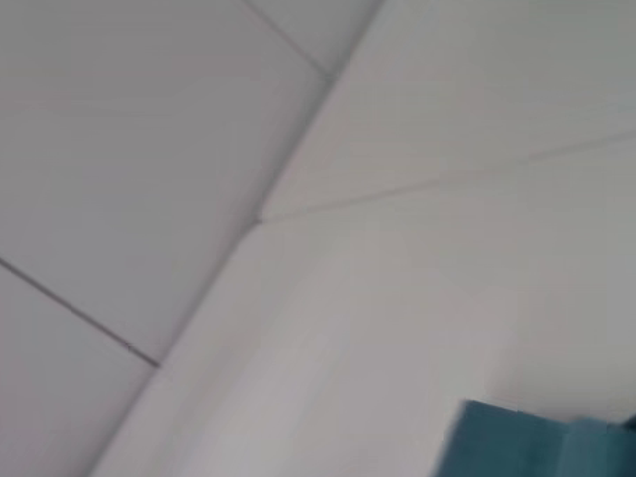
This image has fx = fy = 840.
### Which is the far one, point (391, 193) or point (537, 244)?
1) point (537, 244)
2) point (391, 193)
2) point (391, 193)

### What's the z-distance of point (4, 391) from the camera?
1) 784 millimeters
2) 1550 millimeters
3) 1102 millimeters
1) 784 millimeters

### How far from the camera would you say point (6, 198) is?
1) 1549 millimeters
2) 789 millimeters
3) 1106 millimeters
2) 789 millimeters

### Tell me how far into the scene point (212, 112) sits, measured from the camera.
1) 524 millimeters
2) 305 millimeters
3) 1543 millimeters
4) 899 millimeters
4) 899 millimeters

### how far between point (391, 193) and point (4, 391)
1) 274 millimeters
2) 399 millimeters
2) 399 millimeters

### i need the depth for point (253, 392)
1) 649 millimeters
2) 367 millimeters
1) 649 millimeters

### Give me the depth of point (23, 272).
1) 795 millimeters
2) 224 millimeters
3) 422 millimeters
1) 795 millimeters

